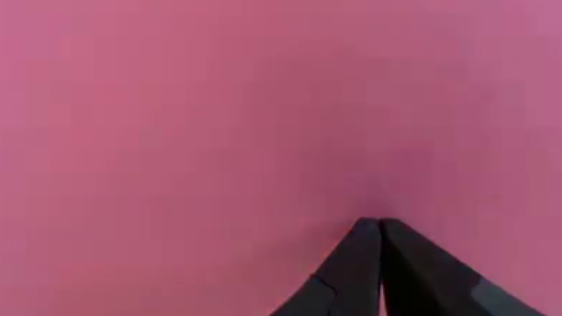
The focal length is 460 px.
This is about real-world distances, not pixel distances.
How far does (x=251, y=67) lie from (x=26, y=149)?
57 millimetres

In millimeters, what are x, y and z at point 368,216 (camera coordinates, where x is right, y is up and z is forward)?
(19, -13, 99)

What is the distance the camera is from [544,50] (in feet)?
0.28

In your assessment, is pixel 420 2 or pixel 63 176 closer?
pixel 420 2

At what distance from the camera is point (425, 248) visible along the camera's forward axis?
0.08 m

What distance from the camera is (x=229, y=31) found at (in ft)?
0.31

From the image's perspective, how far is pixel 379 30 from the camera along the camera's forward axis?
89 mm

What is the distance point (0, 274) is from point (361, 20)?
0.11m

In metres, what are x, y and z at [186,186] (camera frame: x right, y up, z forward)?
(-0.021, -0.006, 0.104)

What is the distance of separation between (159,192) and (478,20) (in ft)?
0.25

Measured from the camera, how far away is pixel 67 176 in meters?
0.11

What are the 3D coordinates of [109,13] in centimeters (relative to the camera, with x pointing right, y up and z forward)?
(-3.5, 3.0, 9.8)

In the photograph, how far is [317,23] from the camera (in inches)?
3.52

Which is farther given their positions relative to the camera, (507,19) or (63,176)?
(63,176)

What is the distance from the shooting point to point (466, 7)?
3.34 inches

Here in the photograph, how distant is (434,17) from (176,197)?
6.7 cm

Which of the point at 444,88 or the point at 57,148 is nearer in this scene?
the point at 444,88

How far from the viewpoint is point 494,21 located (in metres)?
0.08

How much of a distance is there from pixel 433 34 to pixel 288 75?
0.03 metres

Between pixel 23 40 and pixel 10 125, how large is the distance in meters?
0.02

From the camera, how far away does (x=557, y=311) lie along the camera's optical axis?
0.311ft
